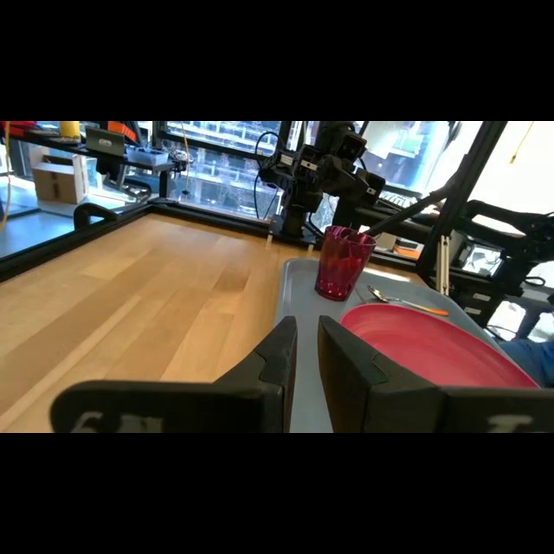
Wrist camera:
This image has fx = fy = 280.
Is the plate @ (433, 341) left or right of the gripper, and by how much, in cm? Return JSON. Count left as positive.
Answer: {"left_cm": -23}
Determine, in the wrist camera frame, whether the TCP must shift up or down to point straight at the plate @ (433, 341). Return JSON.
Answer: {"answer": "down"}
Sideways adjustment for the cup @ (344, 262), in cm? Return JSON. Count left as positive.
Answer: {"left_cm": -9}
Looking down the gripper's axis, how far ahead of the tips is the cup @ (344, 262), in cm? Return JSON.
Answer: {"answer_cm": 35}
